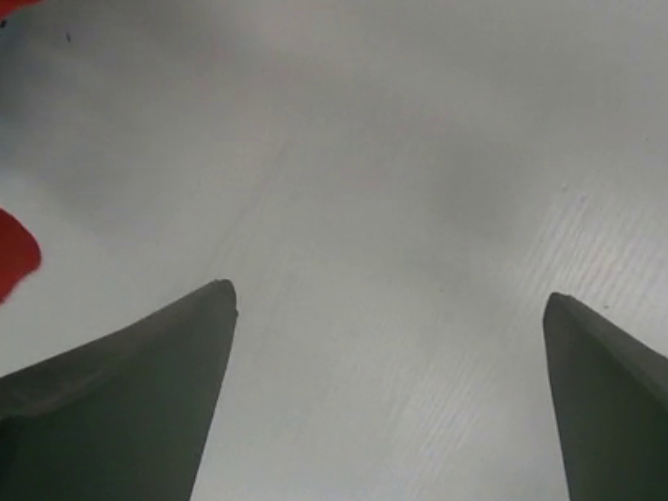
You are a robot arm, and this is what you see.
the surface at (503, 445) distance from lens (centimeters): 39.5
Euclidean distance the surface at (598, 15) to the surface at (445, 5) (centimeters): 8.8
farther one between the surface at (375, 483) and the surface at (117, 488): surface at (375, 483)
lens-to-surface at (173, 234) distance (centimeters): 43.5
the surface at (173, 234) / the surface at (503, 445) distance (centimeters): 25.3
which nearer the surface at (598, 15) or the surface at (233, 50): surface at (598, 15)
